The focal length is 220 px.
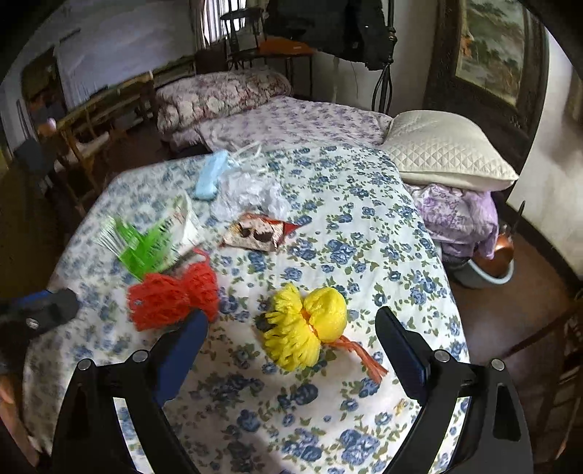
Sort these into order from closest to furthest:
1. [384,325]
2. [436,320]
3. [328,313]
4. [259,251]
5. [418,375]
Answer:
[418,375], [384,325], [328,313], [436,320], [259,251]

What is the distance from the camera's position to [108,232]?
0.13 meters

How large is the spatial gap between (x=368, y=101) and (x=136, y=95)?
5.702 feet

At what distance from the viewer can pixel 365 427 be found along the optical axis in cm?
10.2

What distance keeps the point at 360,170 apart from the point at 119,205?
0.35 meters

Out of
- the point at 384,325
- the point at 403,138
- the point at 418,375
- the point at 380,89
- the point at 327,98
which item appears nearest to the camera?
the point at 418,375

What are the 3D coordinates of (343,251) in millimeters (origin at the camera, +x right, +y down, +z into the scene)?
(44, 2, 192)

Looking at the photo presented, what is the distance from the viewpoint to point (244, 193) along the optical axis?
21.2 centimetres

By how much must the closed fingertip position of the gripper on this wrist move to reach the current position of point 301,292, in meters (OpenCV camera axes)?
(0.006, -0.003, 0.038)

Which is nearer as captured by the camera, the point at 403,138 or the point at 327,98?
the point at 403,138

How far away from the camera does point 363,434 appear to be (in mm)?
99

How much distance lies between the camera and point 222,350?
140 millimetres

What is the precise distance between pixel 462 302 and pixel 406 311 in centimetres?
76.5

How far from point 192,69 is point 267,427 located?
3767 millimetres

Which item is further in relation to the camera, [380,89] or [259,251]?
[380,89]

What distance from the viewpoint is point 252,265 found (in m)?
0.19

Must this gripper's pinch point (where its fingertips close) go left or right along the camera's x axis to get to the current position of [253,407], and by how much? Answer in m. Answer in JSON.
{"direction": "left", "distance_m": 0.026}

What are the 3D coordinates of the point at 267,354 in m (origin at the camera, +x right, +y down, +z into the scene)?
(-0.016, 0.071, 0.138)

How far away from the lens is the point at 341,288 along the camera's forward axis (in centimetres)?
16.8

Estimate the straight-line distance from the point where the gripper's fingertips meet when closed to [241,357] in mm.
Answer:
52

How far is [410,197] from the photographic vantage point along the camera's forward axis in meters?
0.25

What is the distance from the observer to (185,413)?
109 mm

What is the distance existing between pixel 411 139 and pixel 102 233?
61.2cm

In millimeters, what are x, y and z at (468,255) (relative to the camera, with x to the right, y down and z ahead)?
(389, 16, 384)

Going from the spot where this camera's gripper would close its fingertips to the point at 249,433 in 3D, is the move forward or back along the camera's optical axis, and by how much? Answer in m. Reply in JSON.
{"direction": "back", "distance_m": 0.026}

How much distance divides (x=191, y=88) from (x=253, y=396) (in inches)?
54.86

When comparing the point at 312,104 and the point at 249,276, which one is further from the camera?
the point at 312,104
